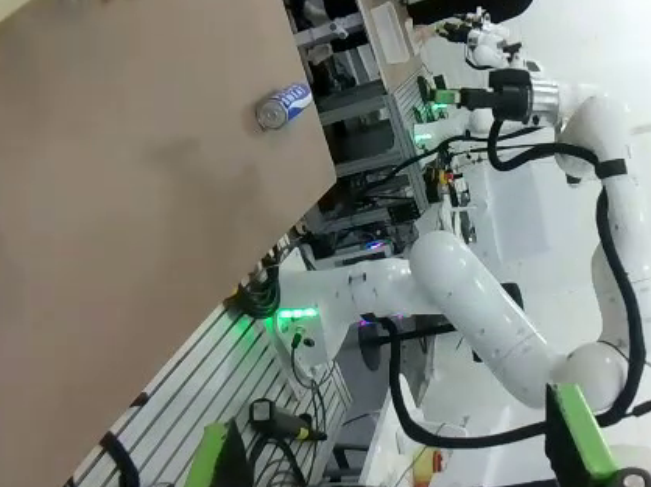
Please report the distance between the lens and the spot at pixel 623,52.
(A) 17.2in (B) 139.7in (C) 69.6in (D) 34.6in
B
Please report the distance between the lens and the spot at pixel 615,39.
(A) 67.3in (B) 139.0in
B
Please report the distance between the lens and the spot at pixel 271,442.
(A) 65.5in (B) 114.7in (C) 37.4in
C
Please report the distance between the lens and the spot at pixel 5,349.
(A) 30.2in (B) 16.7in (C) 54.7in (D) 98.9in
B
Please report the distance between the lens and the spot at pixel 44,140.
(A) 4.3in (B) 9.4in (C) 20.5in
C
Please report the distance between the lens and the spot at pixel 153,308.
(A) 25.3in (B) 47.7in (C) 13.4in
A
